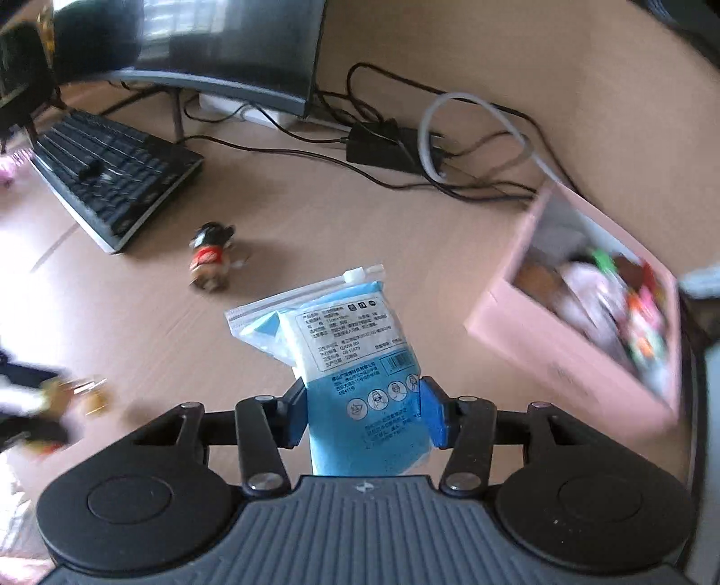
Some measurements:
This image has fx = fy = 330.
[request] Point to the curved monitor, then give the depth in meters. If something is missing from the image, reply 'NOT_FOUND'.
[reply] (225, 50), 0.25 metres
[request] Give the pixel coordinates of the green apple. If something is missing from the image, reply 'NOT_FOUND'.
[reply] NOT_FOUND
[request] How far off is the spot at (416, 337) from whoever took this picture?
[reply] 0.26 metres
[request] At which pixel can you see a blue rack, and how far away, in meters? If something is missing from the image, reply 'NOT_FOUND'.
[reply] NOT_FOUND
